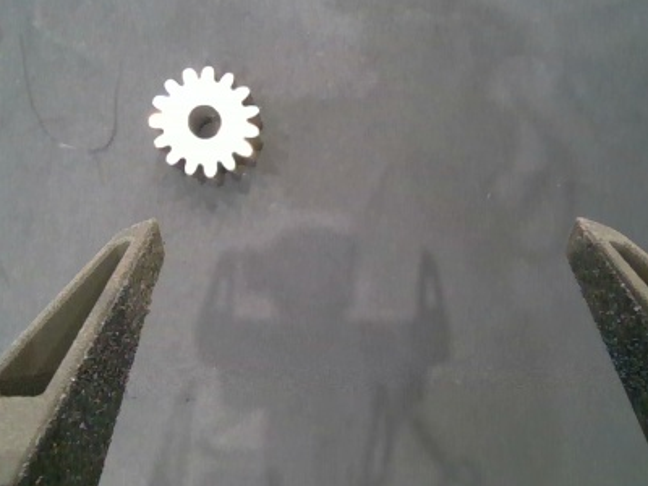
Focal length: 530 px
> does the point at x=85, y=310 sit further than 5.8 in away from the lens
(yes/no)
No.
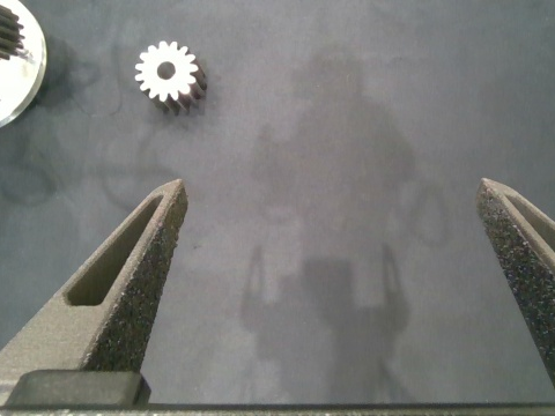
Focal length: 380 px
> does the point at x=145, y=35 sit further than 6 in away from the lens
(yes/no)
Yes.
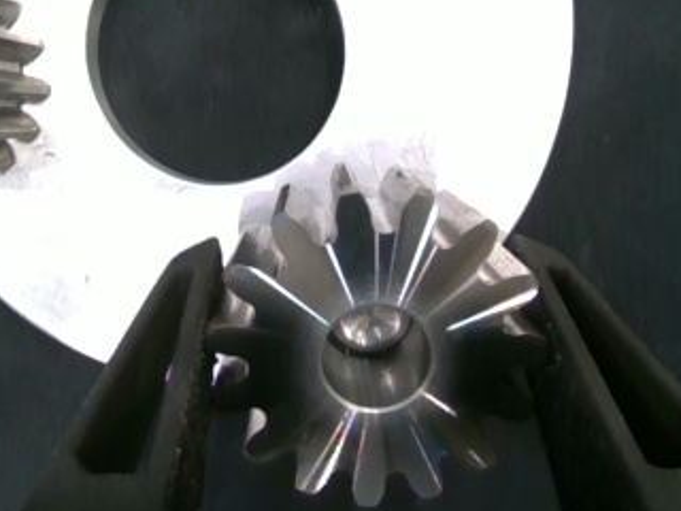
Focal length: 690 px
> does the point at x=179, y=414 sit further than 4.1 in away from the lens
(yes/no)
No.
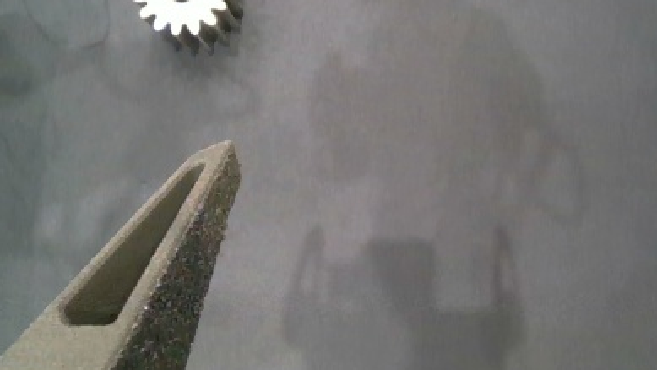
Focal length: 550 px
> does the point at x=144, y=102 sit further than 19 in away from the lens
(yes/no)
No.
